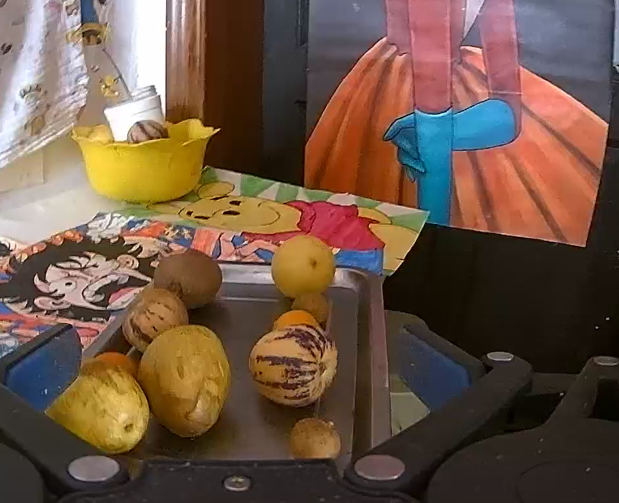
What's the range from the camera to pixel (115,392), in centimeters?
22.2 centimeters
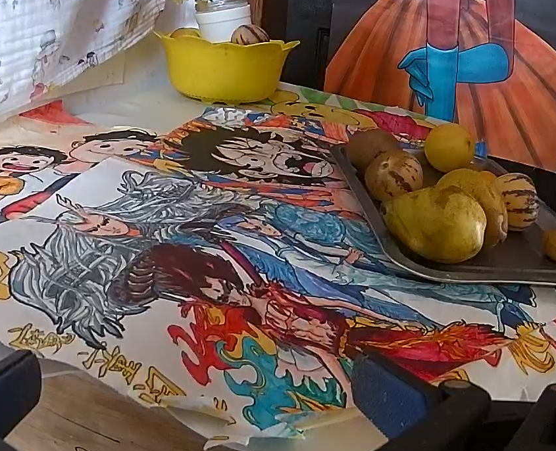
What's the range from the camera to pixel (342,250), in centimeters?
33.1 centimeters
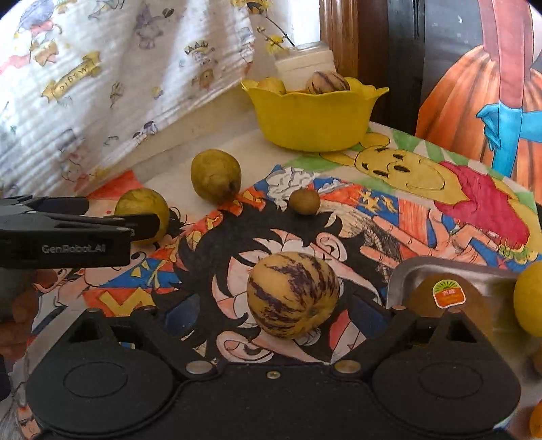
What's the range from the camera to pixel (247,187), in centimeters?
28.3 centimeters
